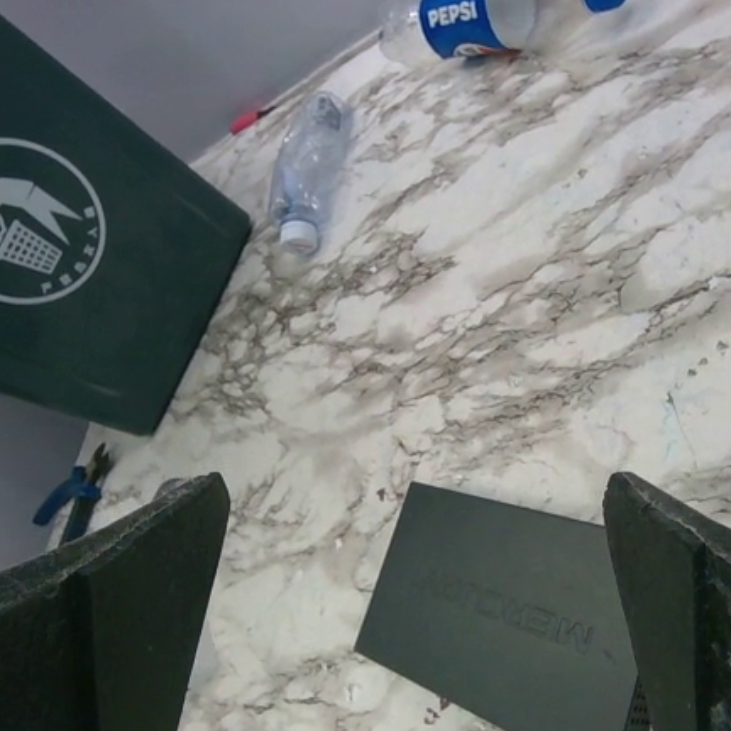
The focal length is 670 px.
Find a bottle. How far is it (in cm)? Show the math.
Pixel: (315, 144)
Opposite edges: (276, 162), (338, 180)
Size in pixels = √((338 - 276)² + (180 - 162)²) = 65 px
Real size ≈ 6.0 cm
Distance from the camera = focal length × real size / size in pixels = 670 × 6.0 / 65 = 61.8 cm
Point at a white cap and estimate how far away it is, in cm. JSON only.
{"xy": [300, 237], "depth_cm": 58.5}
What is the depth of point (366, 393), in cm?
48.2
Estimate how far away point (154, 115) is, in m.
0.88
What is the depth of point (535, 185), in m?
0.45
